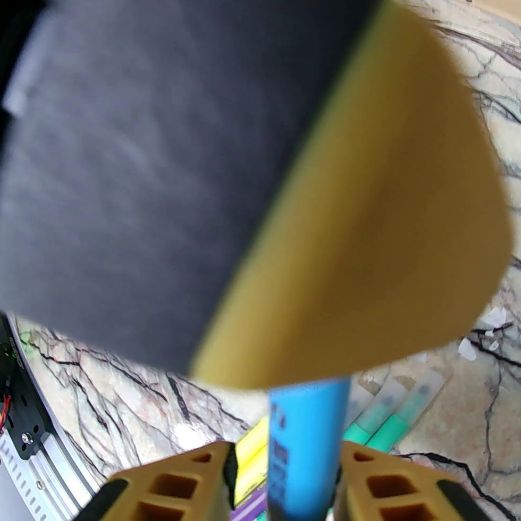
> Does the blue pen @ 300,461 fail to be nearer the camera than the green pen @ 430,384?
no
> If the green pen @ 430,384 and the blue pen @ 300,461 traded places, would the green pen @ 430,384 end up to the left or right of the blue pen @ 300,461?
left
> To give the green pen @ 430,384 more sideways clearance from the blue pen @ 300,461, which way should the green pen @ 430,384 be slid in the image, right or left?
right
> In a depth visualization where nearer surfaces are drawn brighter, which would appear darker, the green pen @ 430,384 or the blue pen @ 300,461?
the green pen
